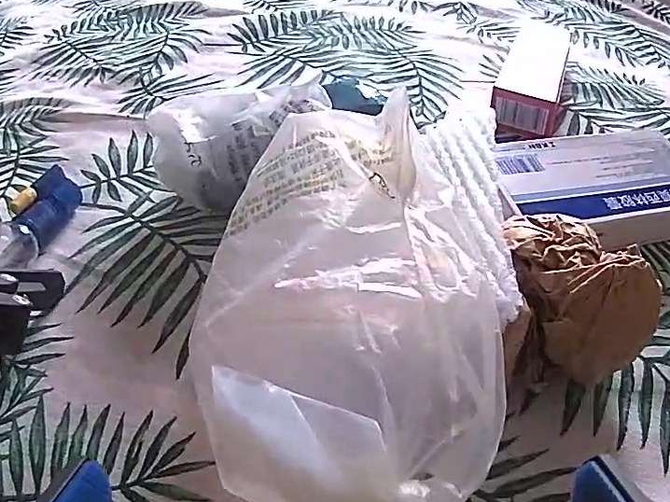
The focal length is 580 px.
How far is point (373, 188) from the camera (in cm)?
16.2
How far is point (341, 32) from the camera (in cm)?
43.6
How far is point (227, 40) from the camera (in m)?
0.43
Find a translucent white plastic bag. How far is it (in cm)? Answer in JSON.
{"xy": [345, 328], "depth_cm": 13.3}
